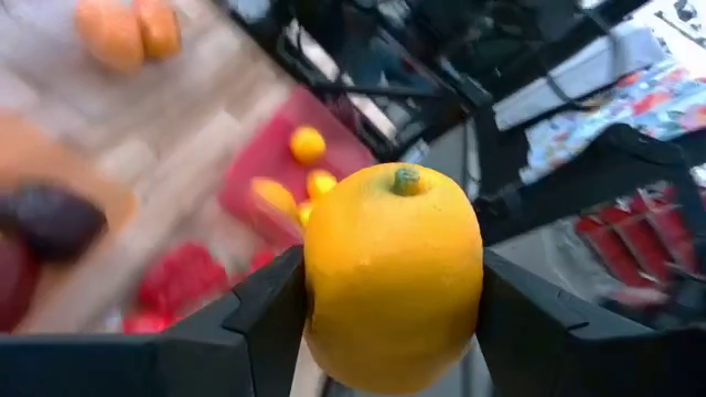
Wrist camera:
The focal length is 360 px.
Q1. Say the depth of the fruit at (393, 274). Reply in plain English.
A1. The fruit at (393, 274) lies at roughly 0.079 meters from the camera.

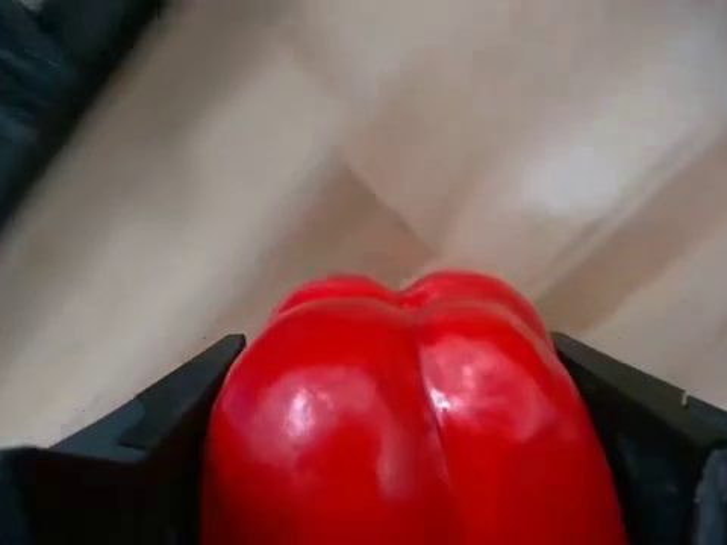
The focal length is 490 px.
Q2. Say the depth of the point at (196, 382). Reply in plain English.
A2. The point at (196, 382) lies at roughly 0.082 meters from the camera.

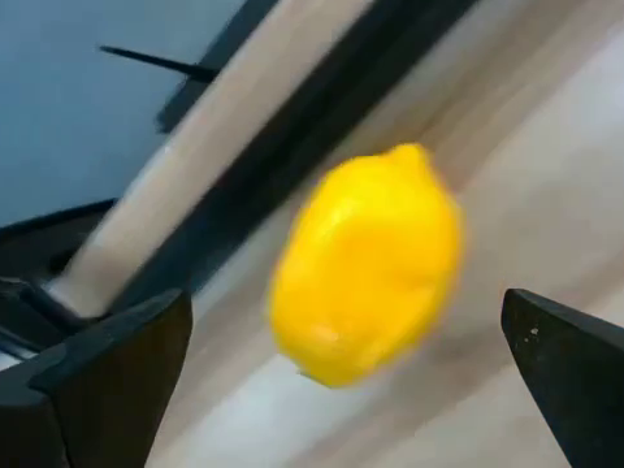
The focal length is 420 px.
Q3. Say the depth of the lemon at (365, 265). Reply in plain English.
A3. The lemon at (365, 265) lies at roughly 0.104 meters from the camera.

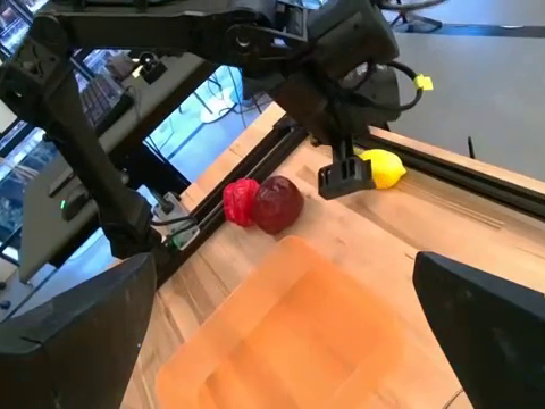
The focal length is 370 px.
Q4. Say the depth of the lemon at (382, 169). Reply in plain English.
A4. The lemon at (382, 169) lies at roughly 0.504 meters from the camera.

